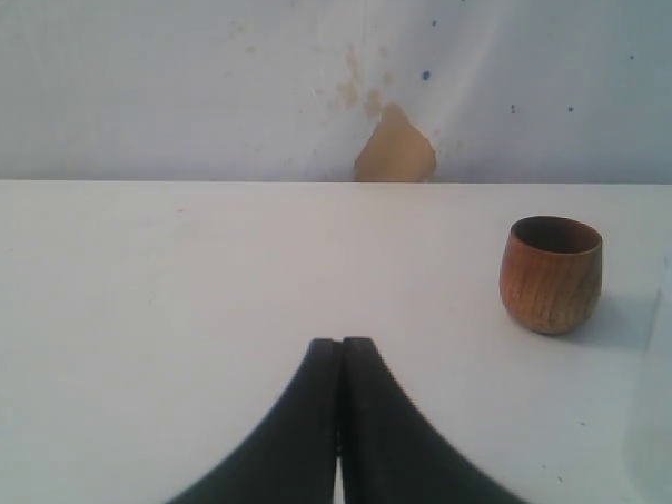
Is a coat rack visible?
No.
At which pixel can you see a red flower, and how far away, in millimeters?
I don't see any red flower in this image.
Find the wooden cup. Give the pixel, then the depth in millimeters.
(551, 274), 351 mm
